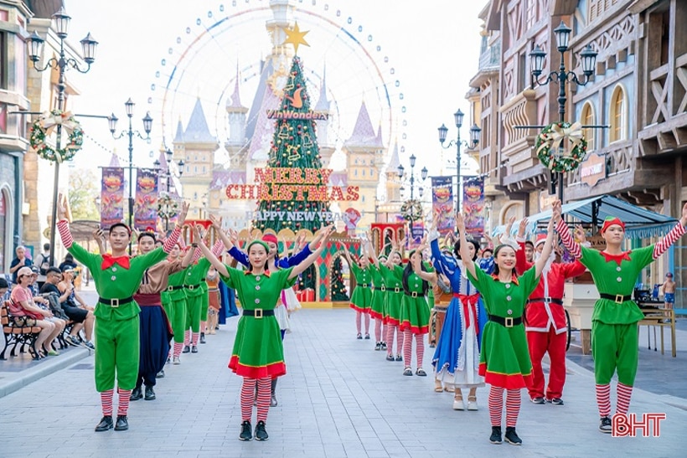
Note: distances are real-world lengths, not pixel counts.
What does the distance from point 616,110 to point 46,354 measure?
1936 cm

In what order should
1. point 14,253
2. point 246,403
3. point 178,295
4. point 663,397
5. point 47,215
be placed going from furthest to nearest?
point 47,215
point 14,253
point 178,295
point 663,397
point 246,403

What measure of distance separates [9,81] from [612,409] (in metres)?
24.3

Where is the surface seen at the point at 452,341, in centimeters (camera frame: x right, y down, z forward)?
(127, 131, 998)

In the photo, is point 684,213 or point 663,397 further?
point 663,397

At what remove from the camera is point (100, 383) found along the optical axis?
8.46 m

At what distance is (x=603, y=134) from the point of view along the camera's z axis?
2783 centimetres

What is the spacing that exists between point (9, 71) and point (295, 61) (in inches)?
486

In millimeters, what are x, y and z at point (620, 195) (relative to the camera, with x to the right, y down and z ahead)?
(8716, -1055, 26984)

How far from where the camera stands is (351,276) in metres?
32.0

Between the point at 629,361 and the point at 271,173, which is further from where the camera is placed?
the point at 271,173

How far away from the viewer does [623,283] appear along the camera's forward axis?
335 inches

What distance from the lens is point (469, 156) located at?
5644cm

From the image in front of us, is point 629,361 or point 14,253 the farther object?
point 14,253

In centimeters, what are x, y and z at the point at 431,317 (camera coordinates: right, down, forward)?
(189, 190, 1833)

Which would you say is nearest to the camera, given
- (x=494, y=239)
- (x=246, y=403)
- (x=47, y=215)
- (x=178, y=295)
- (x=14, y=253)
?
(x=246, y=403)

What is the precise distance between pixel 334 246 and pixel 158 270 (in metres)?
21.4

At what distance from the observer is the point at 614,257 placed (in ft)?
28.2

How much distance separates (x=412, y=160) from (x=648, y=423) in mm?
32861

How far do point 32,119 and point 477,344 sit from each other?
26652mm

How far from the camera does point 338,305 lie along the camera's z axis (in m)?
31.9

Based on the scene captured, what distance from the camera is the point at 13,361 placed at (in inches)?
543

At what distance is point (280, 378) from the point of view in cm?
1246
